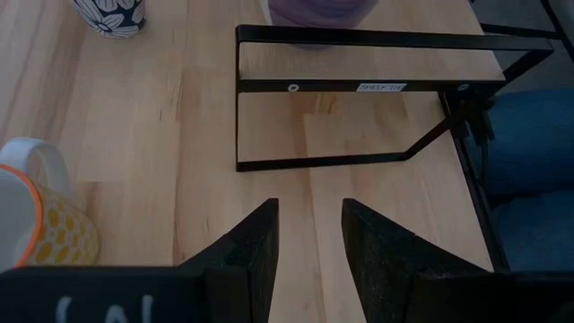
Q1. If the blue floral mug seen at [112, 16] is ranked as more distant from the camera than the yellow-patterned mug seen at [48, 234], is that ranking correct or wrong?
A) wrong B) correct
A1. B

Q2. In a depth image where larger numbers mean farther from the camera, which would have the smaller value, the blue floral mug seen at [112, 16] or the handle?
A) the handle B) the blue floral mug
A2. A

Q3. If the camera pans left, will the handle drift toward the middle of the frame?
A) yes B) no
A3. A

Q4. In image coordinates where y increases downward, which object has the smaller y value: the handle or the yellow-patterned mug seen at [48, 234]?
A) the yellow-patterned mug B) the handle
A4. B

